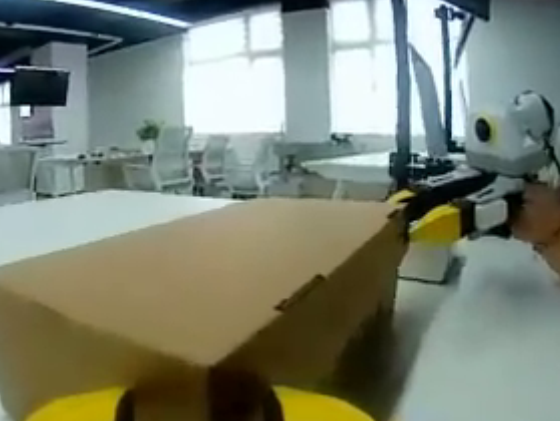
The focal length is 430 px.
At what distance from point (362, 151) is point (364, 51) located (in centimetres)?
112.3

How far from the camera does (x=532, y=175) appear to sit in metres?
0.35

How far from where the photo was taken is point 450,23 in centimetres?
156.2

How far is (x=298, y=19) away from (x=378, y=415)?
5.08 m

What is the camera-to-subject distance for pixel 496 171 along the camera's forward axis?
14.59 inches

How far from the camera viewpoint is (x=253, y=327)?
0.12 meters

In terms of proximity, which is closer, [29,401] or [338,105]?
[29,401]

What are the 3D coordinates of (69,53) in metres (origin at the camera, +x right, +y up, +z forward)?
(-2.966, 2.328, 5.267)

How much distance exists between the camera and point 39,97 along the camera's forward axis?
10.004 feet

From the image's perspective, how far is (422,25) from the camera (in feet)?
12.90

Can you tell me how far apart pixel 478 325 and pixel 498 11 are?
4614 millimetres

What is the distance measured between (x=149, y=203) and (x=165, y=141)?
2546 millimetres

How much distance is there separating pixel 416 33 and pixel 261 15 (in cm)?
200.6

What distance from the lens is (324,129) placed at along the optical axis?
15.428ft

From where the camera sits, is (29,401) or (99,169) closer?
(29,401)

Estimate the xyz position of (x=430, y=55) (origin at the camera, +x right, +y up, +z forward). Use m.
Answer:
(1.601, 1.547, 3.939)

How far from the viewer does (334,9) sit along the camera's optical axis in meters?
4.50

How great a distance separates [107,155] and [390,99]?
9.791 ft

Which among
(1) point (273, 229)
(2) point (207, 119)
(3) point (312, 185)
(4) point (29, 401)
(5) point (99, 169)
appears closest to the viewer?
(4) point (29, 401)

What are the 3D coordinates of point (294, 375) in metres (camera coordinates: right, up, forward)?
(0.007, -0.060, 0.145)

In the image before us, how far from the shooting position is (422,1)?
12.764ft

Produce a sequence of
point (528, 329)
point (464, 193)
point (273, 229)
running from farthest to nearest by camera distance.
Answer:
1. point (464, 193)
2. point (528, 329)
3. point (273, 229)

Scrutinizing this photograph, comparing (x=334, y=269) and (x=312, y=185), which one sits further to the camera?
(x=312, y=185)
